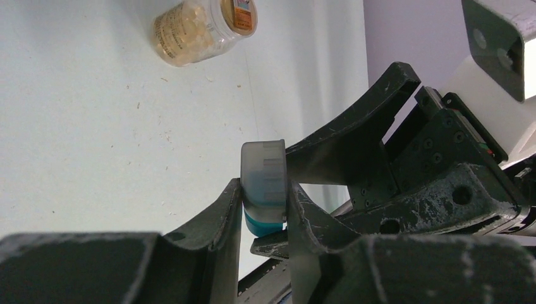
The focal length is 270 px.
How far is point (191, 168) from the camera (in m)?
0.283
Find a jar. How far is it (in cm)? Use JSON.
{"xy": [205, 29], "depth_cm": 20.8}
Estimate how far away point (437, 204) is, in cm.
11.5
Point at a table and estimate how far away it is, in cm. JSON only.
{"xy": [95, 126], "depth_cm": 21.4}
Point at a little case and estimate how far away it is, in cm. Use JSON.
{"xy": [266, 168], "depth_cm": 13.3}
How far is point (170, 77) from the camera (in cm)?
26.4
